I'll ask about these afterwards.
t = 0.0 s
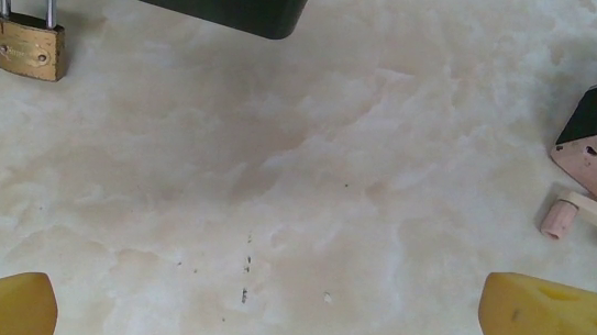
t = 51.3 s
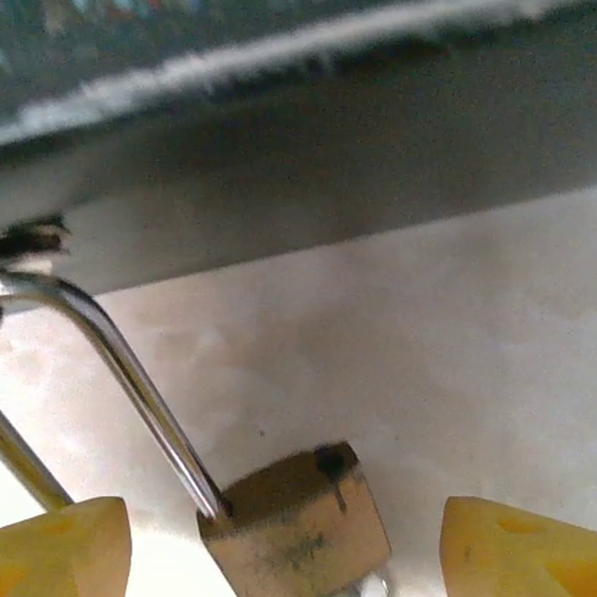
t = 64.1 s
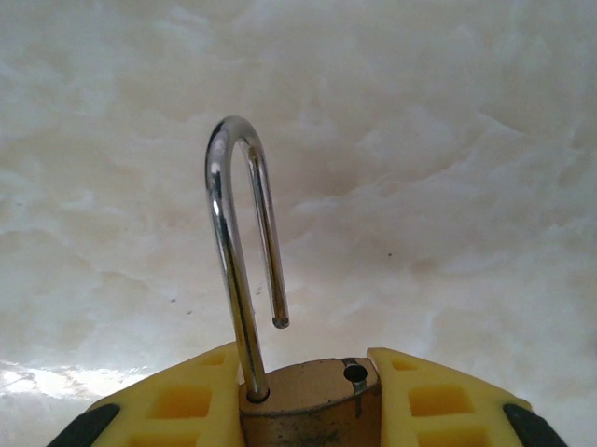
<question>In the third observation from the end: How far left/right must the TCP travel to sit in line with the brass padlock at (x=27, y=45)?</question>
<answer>Estimate: 108 mm to the left.</answer>
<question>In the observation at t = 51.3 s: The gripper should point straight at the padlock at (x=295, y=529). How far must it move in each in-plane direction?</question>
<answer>The offset is 2 mm to the right and 6 mm down.</answer>
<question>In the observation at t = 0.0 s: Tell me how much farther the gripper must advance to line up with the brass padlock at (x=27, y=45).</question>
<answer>Roughly 124 mm ahead of the tips.</answer>
